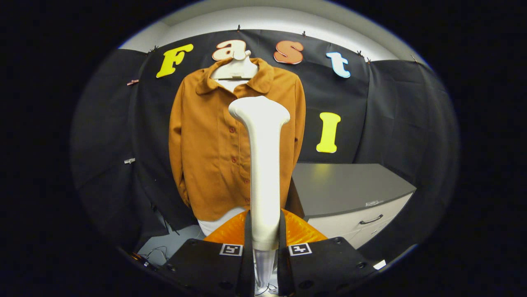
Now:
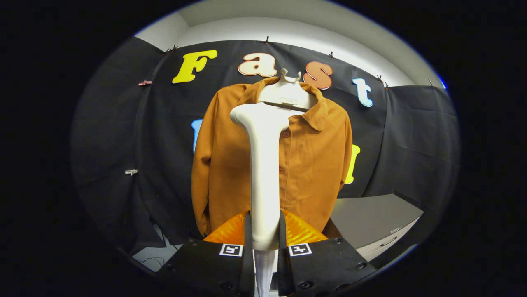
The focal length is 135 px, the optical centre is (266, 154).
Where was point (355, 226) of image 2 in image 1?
[321, 187]
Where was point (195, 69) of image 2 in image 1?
[175, 63]
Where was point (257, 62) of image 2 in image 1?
[229, 48]
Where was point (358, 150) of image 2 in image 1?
[338, 118]
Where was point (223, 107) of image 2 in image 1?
[188, 89]
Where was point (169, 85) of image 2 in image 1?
[153, 80]
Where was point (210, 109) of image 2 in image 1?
[179, 93]
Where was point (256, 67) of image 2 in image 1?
[228, 52]
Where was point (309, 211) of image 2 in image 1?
hidden
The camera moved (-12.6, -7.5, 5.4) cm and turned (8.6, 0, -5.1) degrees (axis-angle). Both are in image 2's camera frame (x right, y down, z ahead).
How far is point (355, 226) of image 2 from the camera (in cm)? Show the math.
In image 1: (321, 187)
Lens distortion: too large to triangulate
Depth ≈ 28.2 cm
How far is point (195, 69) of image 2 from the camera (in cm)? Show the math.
In image 1: (175, 63)
Lens distortion: too large to triangulate
Depth ≈ 61.5 cm
